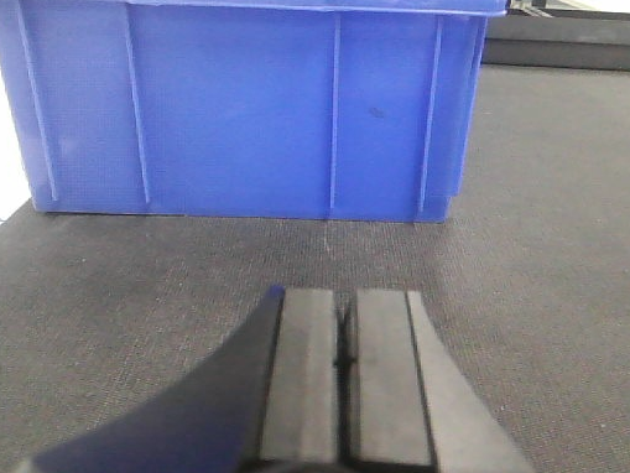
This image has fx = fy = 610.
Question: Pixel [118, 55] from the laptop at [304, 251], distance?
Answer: not in view

Question: If you measured from the camera, would pixel [120, 374] or pixel [546, 463] be closer?
Answer: pixel [546, 463]

Question: Locate a blue bin and estimate the distance from the camera (inches).
Answer: [234, 103], 16.5 inches

